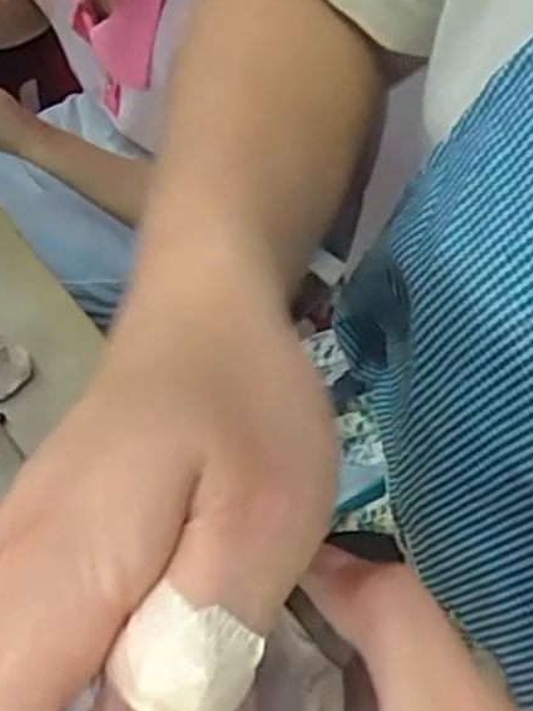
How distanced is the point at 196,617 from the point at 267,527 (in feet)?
0.061

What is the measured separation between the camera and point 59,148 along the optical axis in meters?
0.695

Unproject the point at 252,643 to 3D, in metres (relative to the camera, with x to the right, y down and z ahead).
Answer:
(-0.002, 0.046, 0.130)

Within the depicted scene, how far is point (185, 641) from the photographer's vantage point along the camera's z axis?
128 millimetres

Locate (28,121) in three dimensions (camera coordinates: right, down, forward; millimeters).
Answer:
(-194, -190, 671)

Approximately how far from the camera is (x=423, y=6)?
27.8cm

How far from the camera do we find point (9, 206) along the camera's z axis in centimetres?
87.5

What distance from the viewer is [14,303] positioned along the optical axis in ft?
2.185

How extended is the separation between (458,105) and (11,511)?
0.665ft

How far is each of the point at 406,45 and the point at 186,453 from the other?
0.689 ft

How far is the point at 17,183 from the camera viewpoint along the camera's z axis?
88.7 cm

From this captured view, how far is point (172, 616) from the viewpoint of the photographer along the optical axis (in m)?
0.129

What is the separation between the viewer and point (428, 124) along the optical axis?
303 mm

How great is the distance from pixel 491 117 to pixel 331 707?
0.153 metres

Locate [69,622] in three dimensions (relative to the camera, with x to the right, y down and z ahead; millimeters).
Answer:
(-32, 43, 131)

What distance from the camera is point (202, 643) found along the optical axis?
0.128 m
